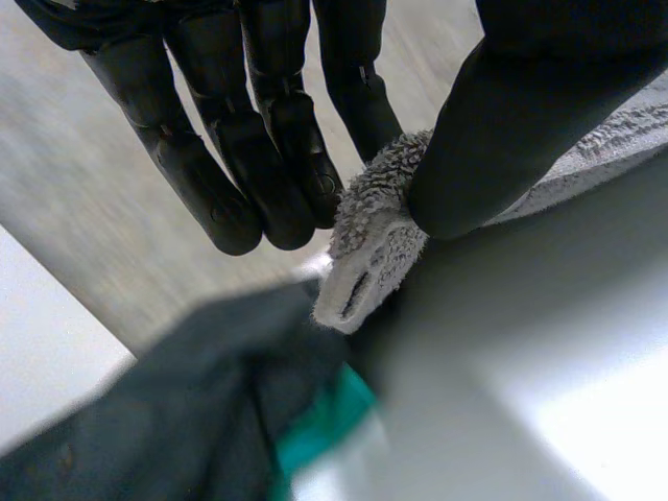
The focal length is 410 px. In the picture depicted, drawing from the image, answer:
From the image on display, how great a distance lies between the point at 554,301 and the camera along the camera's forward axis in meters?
0.239

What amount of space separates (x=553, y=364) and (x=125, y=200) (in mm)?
523

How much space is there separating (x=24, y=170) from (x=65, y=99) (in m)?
0.102

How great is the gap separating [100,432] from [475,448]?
0.615 ft

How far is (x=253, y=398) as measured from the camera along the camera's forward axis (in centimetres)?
23.5

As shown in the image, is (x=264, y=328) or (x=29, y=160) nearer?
(x=264, y=328)

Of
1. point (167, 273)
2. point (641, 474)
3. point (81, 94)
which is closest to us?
point (641, 474)

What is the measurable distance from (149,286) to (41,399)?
0.593 feet

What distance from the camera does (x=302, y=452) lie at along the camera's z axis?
24.1 centimetres

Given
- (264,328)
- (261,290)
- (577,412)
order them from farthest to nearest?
(261,290), (264,328), (577,412)

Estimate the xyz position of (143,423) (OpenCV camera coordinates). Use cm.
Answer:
(-9.4, 8.3, 19.9)

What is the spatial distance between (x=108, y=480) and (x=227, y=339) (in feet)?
0.339

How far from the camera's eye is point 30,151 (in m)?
0.499

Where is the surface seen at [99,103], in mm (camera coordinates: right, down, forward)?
(-289, -185, 500)

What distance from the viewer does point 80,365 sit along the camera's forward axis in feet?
1.750

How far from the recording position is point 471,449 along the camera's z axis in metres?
0.194

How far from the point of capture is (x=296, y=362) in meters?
0.253

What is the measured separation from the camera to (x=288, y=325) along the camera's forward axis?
0.258 m

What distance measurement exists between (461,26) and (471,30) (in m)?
0.015

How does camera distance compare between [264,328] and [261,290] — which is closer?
[264,328]

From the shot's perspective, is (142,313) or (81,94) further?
(142,313)

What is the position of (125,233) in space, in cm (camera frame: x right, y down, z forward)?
(-28.0, -2.8, 54.6)

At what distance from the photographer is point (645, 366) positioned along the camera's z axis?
6.97 inches
